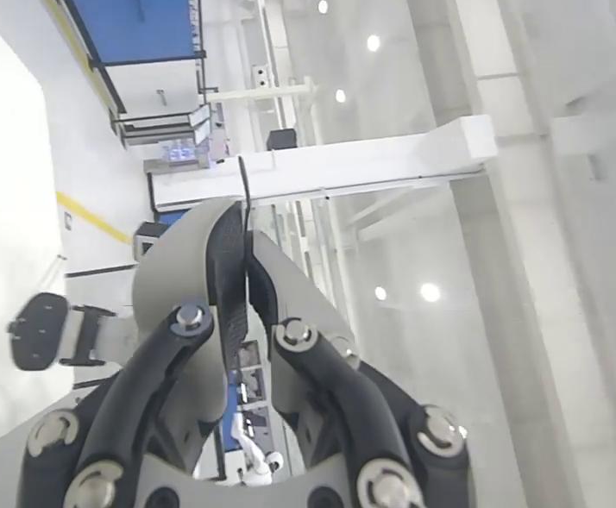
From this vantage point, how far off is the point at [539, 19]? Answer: approximately 267 centimetres
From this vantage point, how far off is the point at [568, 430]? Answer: approximately 263 centimetres
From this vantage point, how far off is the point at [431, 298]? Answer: approximately 385 centimetres
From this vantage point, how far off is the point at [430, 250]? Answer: approximately 377 centimetres
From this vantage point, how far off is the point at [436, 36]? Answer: approximately 336 centimetres
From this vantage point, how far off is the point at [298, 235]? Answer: approximately 554 centimetres
